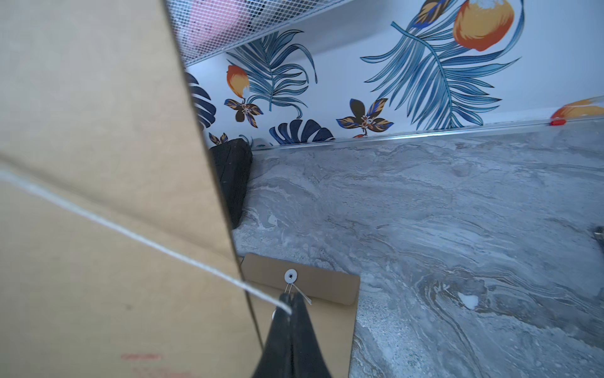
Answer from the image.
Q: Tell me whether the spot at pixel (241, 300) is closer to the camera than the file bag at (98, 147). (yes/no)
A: no
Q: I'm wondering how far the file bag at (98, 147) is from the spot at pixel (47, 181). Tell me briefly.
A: The distance is about 2.3 cm.
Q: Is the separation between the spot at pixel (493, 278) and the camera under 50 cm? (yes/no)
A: yes
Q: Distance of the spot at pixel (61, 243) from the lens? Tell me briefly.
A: I'd estimate 7.6 cm.
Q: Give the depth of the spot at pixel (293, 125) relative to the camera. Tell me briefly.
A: Depth: 64.2 cm.
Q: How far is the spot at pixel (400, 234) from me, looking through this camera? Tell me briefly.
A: Its depth is about 37.0 cm.
